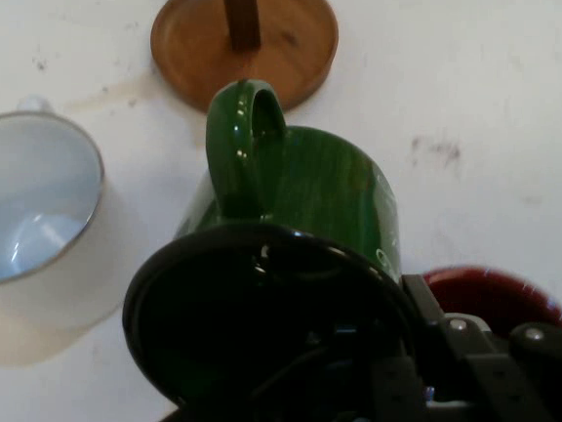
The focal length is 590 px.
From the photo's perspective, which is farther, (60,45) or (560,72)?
(60,45)

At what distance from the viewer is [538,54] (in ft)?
1.509

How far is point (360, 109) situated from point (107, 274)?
22.2cm

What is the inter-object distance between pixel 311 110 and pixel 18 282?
0.248 m

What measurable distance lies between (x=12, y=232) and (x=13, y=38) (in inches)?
8.21

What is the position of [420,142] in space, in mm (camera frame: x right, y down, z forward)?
(101, -50, 429)

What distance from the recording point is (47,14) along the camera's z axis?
526mm

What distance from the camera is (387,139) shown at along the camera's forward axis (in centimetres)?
43.3

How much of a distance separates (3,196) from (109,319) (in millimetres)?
102

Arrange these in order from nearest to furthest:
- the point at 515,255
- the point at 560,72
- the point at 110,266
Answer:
1. the point at 110,266
2. the point at 515,255
3. the point at 560,72

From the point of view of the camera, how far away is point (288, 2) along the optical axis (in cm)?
49.7

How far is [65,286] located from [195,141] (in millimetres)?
166

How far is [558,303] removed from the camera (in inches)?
14.39

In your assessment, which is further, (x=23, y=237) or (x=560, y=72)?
(x=560, y=72)

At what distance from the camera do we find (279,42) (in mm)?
477

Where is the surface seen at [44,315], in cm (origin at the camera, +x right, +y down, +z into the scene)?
(-13.8, 6.1, 34.9)

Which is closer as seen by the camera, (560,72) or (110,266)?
(110,266)

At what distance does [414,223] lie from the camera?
0.397 meters

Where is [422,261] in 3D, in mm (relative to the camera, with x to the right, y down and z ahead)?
(92, 33, 383)

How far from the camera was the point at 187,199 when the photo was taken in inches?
16.58

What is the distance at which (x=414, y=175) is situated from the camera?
1.364 ft

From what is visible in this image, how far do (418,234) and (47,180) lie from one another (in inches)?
9.63

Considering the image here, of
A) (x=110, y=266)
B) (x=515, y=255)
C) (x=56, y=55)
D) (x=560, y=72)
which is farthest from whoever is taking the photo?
(x=56, y=55)
